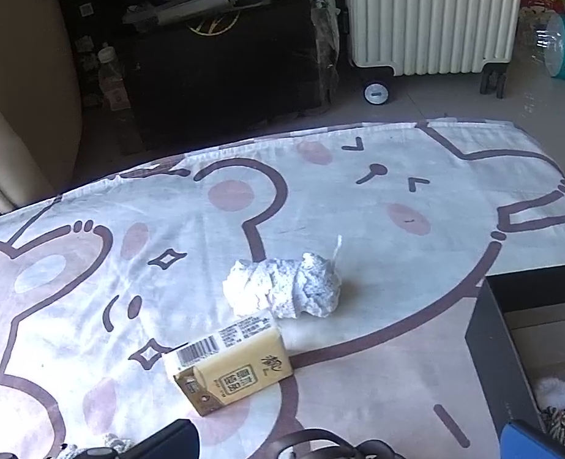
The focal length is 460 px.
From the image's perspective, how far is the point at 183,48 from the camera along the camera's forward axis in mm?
741

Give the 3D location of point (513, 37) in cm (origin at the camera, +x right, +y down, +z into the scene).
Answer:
(45.9, -43.1, 81.6)

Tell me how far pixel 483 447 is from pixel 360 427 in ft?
0.27

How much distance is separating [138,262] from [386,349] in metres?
0.24

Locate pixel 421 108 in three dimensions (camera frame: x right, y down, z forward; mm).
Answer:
(273, -256, 884)

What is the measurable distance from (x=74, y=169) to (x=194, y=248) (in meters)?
0.56

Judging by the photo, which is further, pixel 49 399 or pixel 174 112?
pixel 174 112

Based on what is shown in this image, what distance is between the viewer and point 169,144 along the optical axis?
2.737ft

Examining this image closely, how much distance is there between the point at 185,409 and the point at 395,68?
79.1 cm

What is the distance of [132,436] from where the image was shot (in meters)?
0.29

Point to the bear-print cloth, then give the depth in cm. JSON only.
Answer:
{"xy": [63, 300], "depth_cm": 39.9}

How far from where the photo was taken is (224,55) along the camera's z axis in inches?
29.91

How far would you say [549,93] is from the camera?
0.92 metres

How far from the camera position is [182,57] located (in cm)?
74.9

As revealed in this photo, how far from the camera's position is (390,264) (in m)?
0.37

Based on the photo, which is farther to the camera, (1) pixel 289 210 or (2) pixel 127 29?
(2) pixel 127 29

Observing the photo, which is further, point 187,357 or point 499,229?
point 499,229

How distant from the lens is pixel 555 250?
14.09 inches
